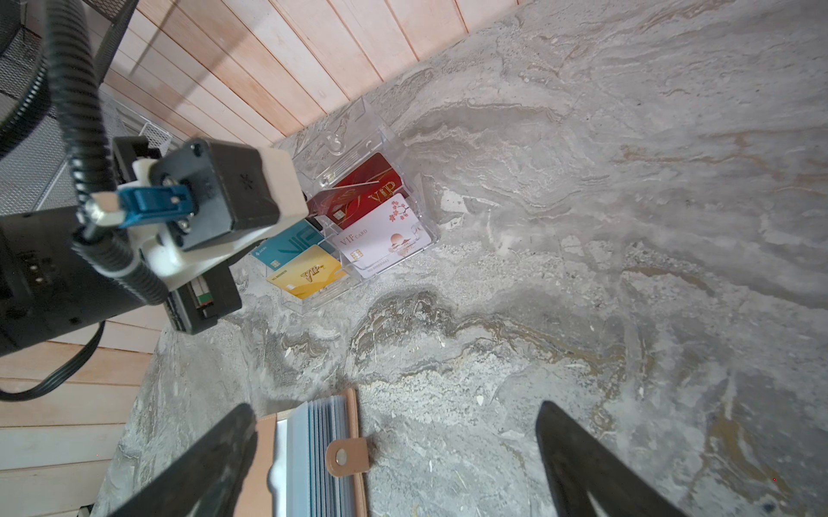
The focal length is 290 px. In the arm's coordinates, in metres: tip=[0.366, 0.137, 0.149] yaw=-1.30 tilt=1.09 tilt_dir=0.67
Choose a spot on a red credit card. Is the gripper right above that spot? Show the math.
Red credit card: pixel (346, 214)
Going straight down, the gripper lands at: (513, 418)
Error right in the image ≈ -0.094 m
Error up in the image ≈ 0.151 m
Image right, in the arm's axes = (cos(yaw), sin(yaw)) = (cos(-1.30), sin(-1.30)) = (0.267, -0.964)
Image up, in the arm's axes = (-sin(yaw), cos(yaw)) = (0.964, 0.267)
Move = error right × image right + error up × image up = -0.094 × (0.267, -0.964) + 0.151 × (0.964, 0.267) = (0.120, 0.131) m
Goal = tip + move = (0.366, 0.137) + (0.120, 0.131) = (0.486, 0.268) m
Distance to move = √(0.120² + 0.131²) = 0.178 m
Lined up (within 0.02 m)? 0.178 ≥ 0.02, so no
